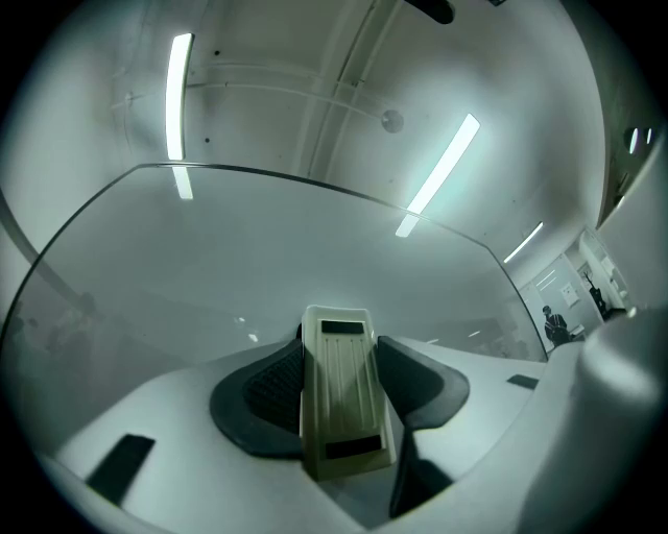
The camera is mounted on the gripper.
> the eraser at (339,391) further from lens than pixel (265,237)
no
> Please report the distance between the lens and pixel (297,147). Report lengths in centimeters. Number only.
168.5
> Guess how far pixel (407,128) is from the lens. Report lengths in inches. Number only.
62.8
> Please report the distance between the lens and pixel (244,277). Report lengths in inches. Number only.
5.6
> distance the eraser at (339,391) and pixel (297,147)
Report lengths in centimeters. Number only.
227.0
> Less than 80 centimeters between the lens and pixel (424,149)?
no
